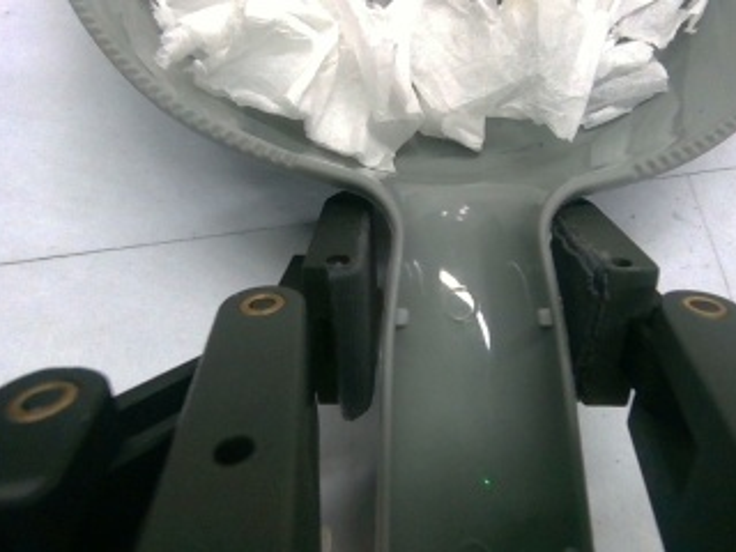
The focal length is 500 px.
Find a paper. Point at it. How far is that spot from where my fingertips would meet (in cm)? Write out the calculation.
Where the fingertips would meet: pixel (445, 254), depth ~ 10.8 cm
Paper: pixel (419, 56), depth ~ 10.1 cm
Ahead = object depth - fingertip depth = 10.1 - 10.8 = -0.7 cm
Right of the fingertips ~ -0.5 cm
Down from the fingertips ~ -4.0 cm
Total distance = sqrt(ahead**2 + right**2 + down**2) = sqrt((-0.7)**2 + (-0.5)**2 + (-4.0)**2) = 4.1 cm
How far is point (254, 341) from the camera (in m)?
0.06
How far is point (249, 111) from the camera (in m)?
0.10
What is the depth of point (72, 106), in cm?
12.1
